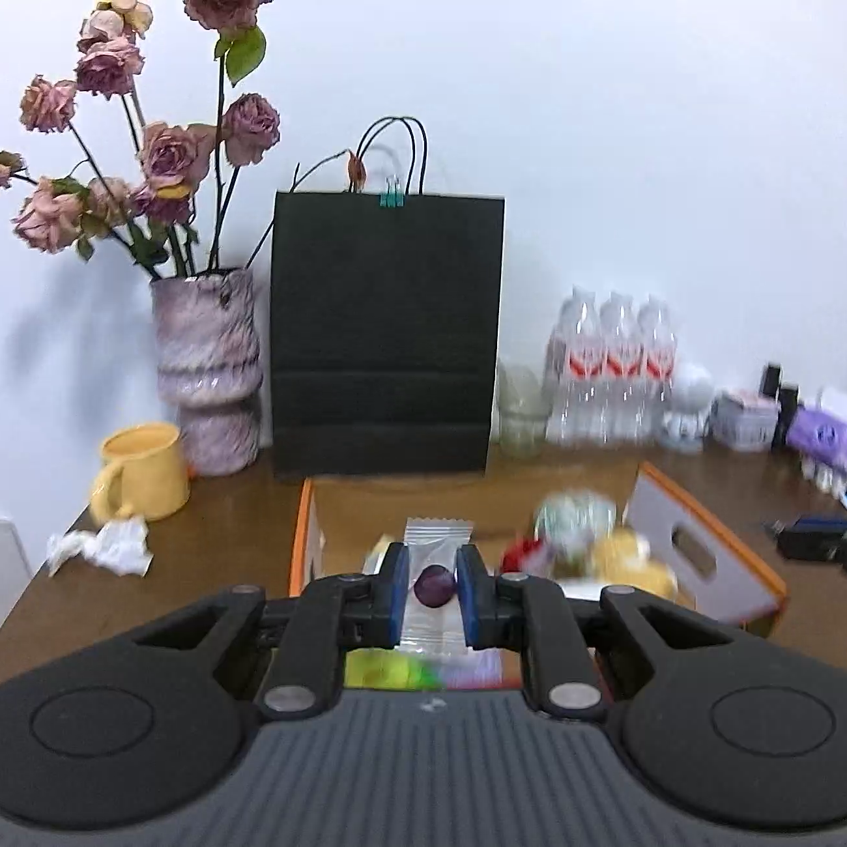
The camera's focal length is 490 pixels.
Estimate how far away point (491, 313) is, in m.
0.523
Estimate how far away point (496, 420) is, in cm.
69.3
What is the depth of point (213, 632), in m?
0.073
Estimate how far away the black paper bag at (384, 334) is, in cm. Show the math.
Actual size ≈ 24.8 cm
Endpoints: (271, 331), (496, 338)
Apparent size = sqrt((496 - 271)^2 + (338 - 331)^2) = 225 px
Distance from the camera = focal length * actual size / apparent size = 490 * 24.8 / 225 = 54.0 cm
